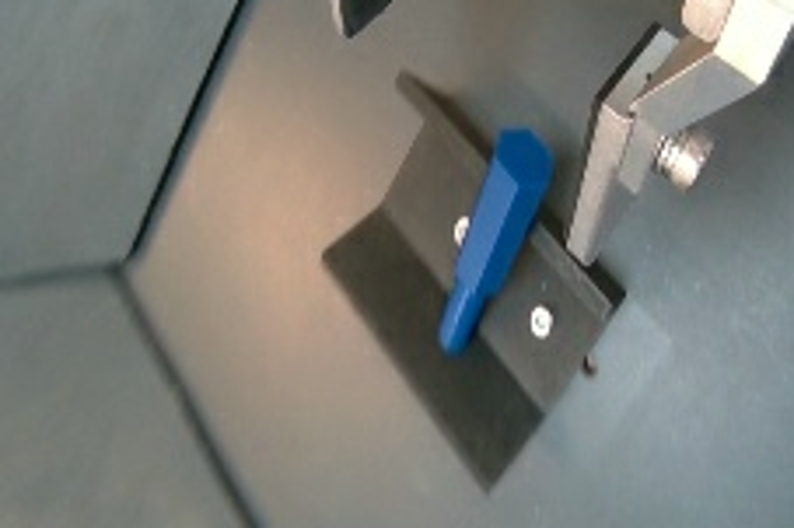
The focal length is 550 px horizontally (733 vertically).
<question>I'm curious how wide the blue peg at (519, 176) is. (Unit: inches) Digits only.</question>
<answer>0.8</answer>
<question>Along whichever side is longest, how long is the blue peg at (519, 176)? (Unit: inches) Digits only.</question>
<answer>3.9</answer>
